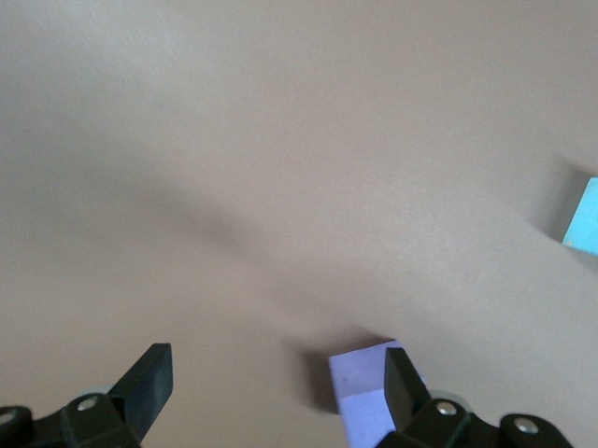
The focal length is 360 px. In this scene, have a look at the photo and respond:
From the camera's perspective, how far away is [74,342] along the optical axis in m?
0.29

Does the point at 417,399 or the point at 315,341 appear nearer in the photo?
the point at 417,399

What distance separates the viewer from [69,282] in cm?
28.0

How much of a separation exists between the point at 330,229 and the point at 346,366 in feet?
0.37

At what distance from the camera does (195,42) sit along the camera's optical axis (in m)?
0.26

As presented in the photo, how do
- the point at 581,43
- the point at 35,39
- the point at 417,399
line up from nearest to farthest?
1. the point at 417,399
2. the point at 35,39
3. the point at 581,43

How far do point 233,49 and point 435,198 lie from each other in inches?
7.72

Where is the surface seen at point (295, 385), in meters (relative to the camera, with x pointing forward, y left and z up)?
(0.309, 0.005, -0.135)

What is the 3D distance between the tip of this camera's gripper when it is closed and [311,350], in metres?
0.15

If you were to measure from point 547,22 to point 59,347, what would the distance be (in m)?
0.47

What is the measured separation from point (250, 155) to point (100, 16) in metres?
0.14

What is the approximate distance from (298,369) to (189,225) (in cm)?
15.1

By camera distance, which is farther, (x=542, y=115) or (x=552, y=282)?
(x=552, y=282)

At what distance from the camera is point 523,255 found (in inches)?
12.21

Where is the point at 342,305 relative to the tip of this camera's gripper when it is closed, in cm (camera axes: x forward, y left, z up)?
(13.8, -4.4, -0.3)

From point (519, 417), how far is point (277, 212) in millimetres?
214

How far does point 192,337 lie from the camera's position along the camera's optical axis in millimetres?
295

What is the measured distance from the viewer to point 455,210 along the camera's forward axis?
0.30 m

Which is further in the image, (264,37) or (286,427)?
(286,427)

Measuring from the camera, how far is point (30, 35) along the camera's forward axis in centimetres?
25.4

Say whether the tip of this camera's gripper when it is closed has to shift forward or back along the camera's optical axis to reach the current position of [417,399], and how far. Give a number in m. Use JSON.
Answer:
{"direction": "back", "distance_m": 0.049}

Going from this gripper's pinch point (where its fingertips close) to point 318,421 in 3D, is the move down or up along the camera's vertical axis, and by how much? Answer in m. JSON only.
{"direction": "down", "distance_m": 0.108}

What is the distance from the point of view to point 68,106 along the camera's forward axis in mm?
263

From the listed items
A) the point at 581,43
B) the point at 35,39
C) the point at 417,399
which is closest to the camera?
the point at 417,399

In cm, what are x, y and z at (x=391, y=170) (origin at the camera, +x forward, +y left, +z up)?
(29.0, -7.2, 4.6)

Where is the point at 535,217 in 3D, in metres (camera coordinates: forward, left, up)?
(0.306, -0.200, 0.009)

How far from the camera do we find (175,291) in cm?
28.9
